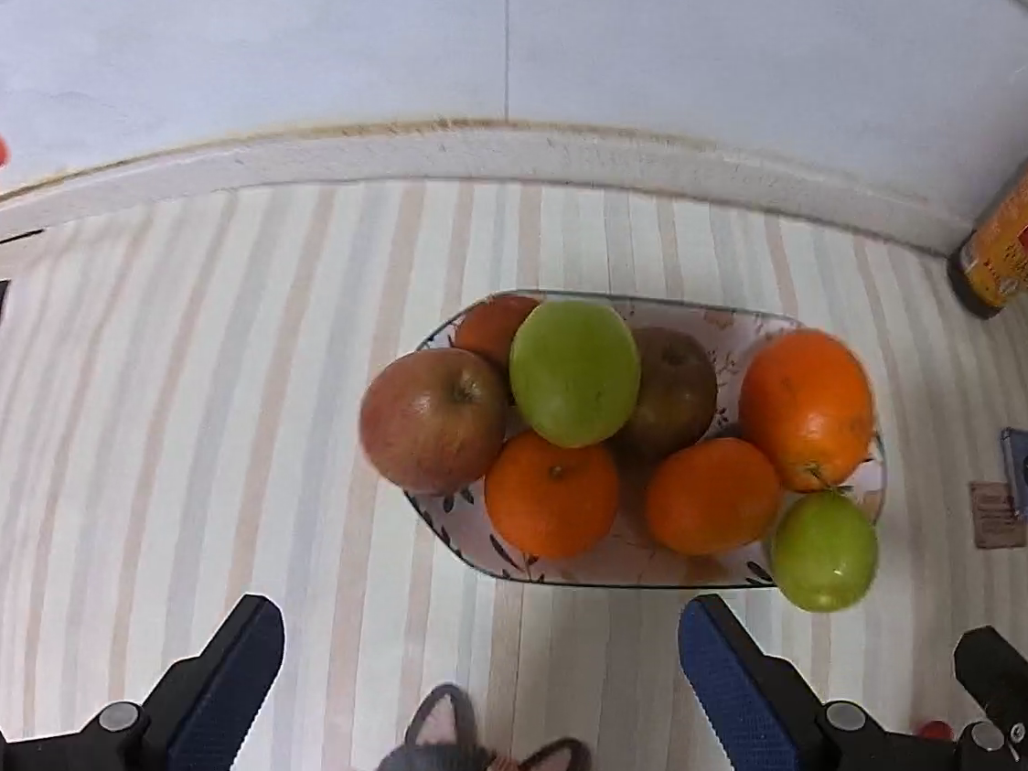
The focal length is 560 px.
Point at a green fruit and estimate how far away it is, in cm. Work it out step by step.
Position in the image: (572, 357)
Endpoints: (574, 299), (574, 447)
Apparent size = 447 − 299 = 148 px
Physical size ≈ 6.1 cm
Depth = focal length × physical size ÷ apparent size = 560 × 6.1 ÷ 148 = 23.1 cm
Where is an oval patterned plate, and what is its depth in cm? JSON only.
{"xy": [628, 559], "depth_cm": 26.3}
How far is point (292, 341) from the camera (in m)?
0.33
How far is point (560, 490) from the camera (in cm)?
23.9
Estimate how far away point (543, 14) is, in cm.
24.7
